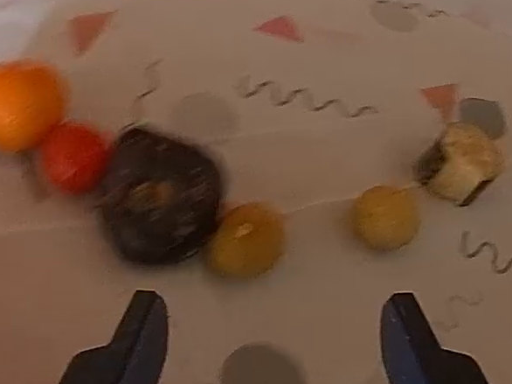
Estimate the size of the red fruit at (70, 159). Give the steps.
Real span ≈ 2.7 cm
Edge pixels: (51, 187), (93, 129)
Span in pixels = √((93 - 51)² + (187 - 129)²) = 72 px
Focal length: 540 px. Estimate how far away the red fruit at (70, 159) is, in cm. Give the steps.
Depth = focal length · real span / span in pixels = 540 · 2.7 / 72 = 20.2 cm
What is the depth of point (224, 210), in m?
0.215
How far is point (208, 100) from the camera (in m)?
0.250
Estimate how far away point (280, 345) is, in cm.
18.5
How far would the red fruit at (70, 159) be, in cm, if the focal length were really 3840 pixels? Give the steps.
Depth = focal length · real span / span in pixels = 3840 · 2.7 / 72 = 144.0 cm
